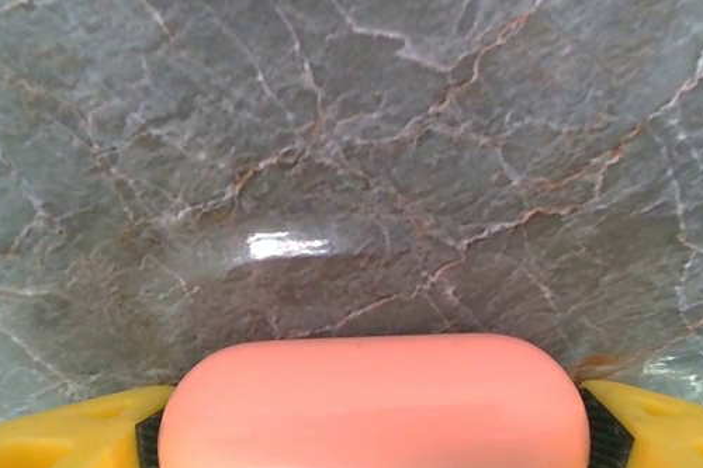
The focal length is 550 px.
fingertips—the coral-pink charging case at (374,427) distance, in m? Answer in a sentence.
The coral-pink charging case at (374,427) lies roughly 0.025 m from the fingertips.
